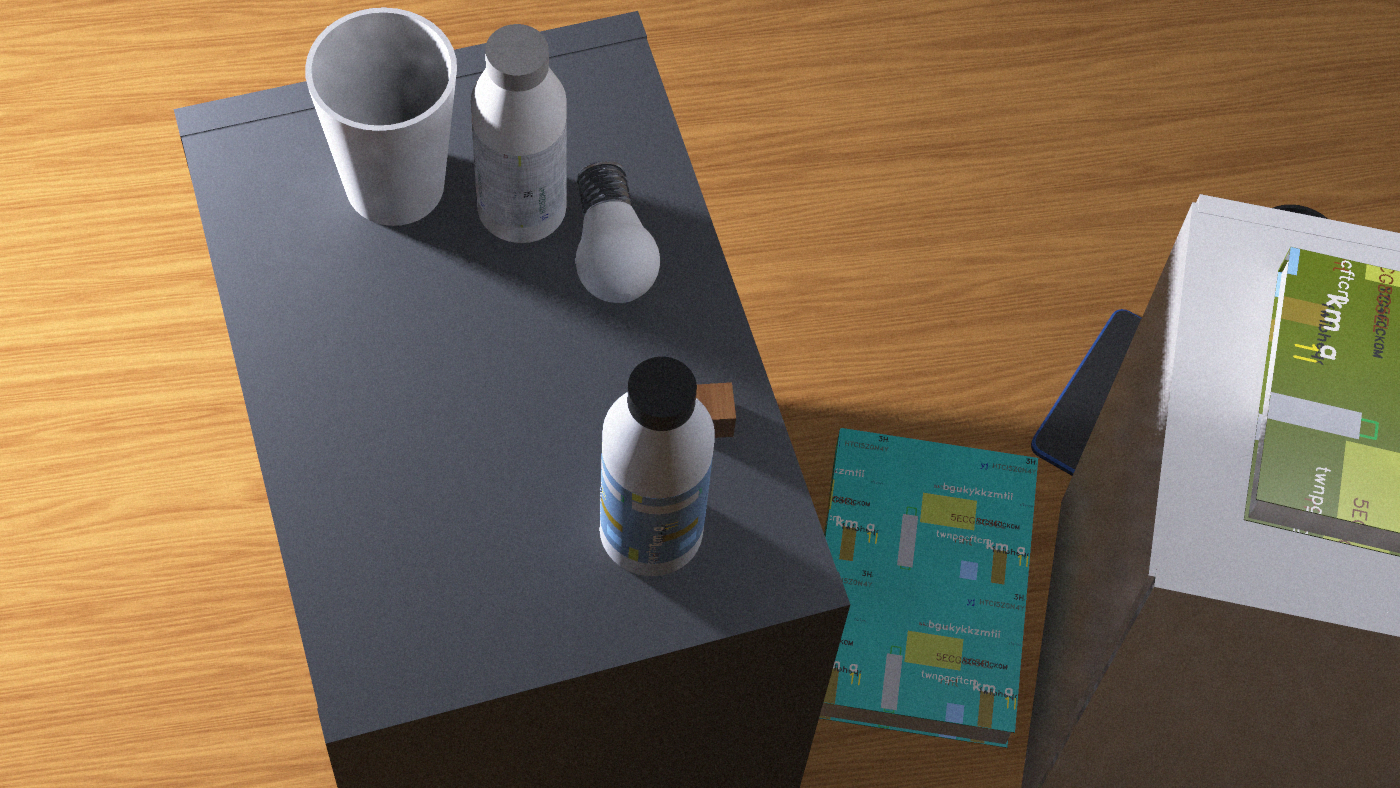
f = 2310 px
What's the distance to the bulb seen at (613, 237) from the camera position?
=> 45.6 inches
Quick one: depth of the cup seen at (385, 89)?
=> 46.8 inches
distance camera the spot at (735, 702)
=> 46.9 inches
